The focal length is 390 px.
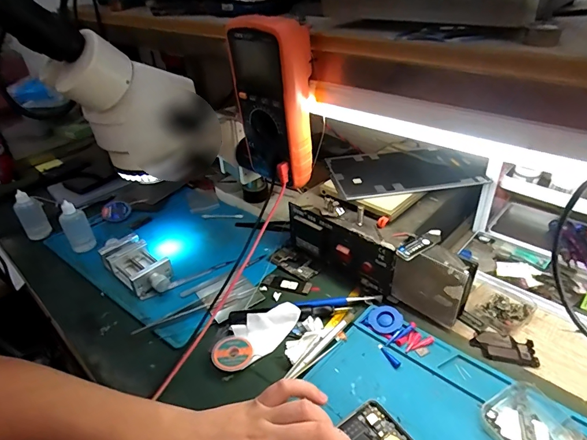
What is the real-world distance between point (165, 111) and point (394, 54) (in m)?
0.270

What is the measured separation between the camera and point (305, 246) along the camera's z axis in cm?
53.8

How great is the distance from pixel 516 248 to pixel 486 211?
0.067m

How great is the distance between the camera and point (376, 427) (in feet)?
1.146

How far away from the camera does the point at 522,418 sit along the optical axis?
0.342 m

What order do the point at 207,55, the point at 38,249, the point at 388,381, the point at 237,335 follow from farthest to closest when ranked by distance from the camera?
the point at 207,55 > the point at 38,249 > the point at 237,335 > the point at 388,381

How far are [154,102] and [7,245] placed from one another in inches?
15.83

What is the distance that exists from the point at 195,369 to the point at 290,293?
14.9cm

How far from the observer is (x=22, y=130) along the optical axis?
917 mm

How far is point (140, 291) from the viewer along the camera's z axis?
0.498 metres

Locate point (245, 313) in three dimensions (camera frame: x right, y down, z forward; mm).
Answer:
(-57, 111, 457)

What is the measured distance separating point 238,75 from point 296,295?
27.5 cm

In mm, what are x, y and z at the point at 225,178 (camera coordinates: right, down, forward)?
(-131, -80, 735)

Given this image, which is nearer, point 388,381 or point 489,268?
point 388,381

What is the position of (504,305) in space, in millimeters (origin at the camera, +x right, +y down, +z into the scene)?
(244, 99, 447)

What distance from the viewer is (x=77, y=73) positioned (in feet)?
1.237

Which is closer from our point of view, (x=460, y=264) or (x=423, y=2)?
(x=423, y=2)

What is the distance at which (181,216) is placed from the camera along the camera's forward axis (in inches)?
26.47

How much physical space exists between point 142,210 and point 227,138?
0.789 feet

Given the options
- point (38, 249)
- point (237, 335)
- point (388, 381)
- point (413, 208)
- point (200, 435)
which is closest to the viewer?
point (200, 435)

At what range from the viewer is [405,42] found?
33.8cm

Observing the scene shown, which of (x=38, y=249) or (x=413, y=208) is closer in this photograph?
(x=413, y=208)

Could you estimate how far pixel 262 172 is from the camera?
1.641 feet
